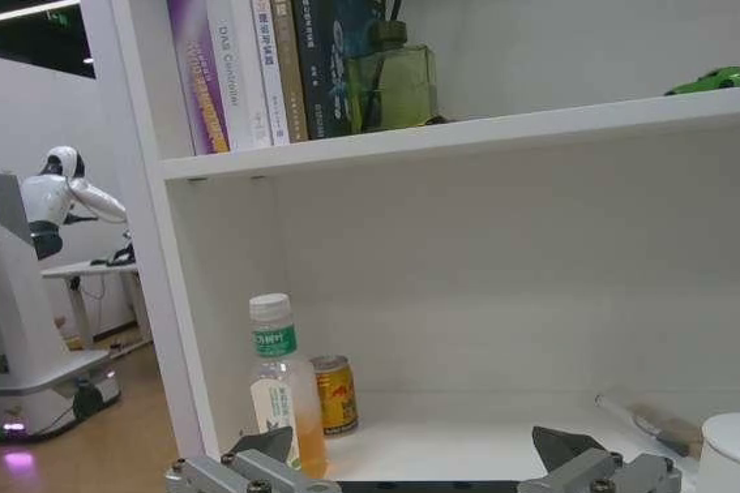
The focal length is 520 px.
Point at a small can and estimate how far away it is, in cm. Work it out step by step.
Position in the image: (337, 393)
Opposite edges: (329, 356), (343, 431)
Span in pixels = √((343 - 329)² + (431 - 356)²) = 76 px
Physical span ≈ 9.5 cm
Distance = focal length · physical span / span in pixels = 520 · 9.5 / 76 = 65.0 cm
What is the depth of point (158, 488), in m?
1.933
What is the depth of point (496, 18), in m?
0.602
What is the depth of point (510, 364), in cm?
71.2
